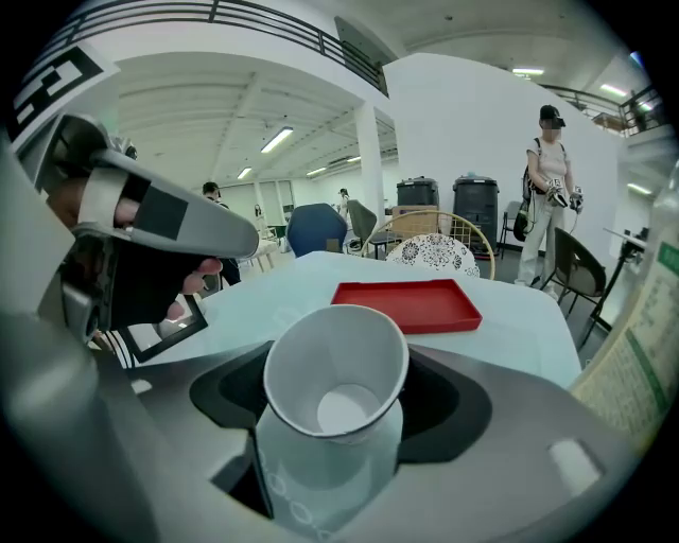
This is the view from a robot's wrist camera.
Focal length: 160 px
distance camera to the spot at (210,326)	231 millimeters
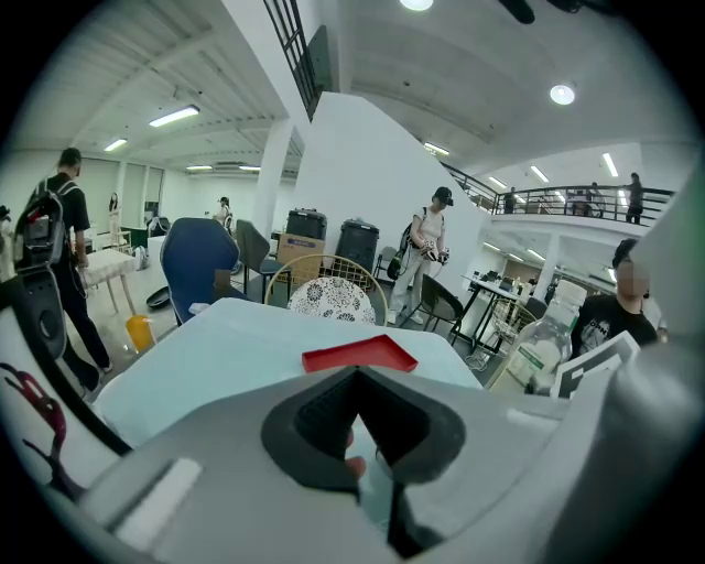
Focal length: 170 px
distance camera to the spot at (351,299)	813 millimeters
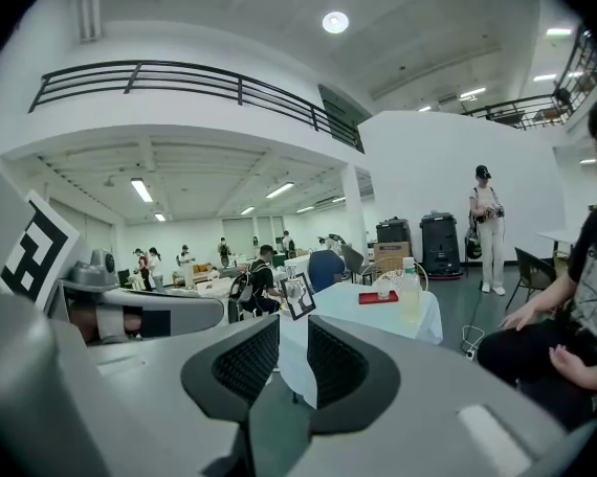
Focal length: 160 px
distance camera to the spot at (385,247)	2549 millimeters
